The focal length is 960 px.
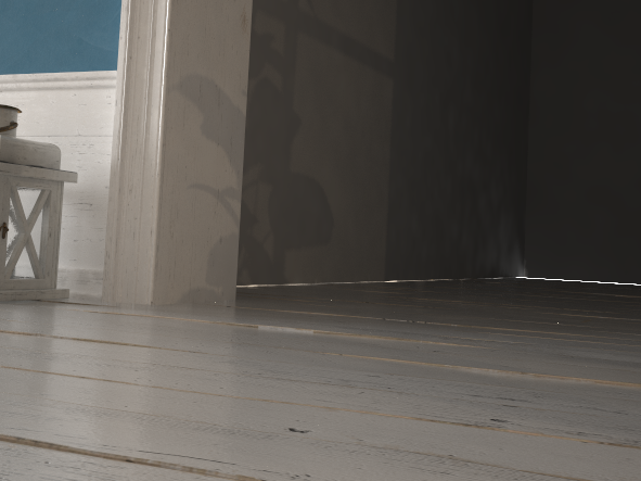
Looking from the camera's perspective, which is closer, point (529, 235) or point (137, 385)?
point (137, 385)

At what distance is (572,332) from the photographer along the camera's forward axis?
218 centimetres

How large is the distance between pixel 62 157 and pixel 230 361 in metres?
1.38

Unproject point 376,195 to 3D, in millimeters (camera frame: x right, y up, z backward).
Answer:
(291, 231, -4955)

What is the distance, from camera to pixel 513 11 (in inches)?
294

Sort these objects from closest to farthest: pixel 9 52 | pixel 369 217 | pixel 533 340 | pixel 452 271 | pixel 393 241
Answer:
pixel 533 340 → pixel 9 52 → pixel 369 217 → pixel 393 241 → pixel 452 271

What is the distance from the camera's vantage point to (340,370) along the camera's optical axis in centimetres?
132

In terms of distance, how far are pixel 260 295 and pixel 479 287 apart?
7.18 feet

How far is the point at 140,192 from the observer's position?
2.42 metres

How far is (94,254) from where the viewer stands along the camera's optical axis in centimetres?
251

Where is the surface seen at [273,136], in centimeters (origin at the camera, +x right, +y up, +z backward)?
(-19, 42, -389)

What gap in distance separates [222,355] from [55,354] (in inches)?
9.4

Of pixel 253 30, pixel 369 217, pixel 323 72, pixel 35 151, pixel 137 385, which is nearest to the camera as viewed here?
pixel 137 385

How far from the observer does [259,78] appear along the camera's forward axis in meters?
3.76

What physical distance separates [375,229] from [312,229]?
761mm

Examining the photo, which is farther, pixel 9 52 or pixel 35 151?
pixel 9 52

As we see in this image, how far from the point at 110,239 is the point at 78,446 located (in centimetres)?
172

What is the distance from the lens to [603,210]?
25.6ft

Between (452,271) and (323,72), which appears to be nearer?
(323,72)

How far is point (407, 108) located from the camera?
5325 mm

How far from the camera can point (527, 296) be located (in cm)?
407

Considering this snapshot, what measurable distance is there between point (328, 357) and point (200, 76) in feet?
4.20

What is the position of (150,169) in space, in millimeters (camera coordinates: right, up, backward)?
(-430, 178, -2413)
